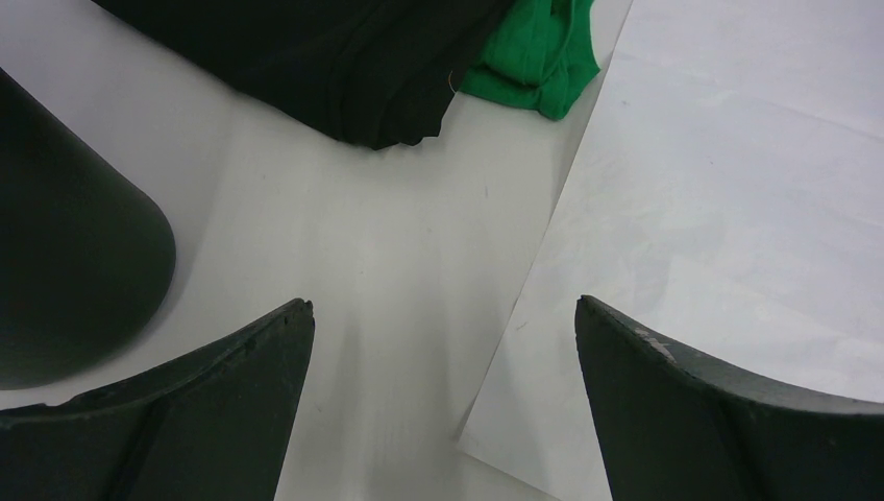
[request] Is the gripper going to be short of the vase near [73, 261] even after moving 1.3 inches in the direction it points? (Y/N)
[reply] N.
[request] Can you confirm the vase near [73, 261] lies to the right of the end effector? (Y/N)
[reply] N.
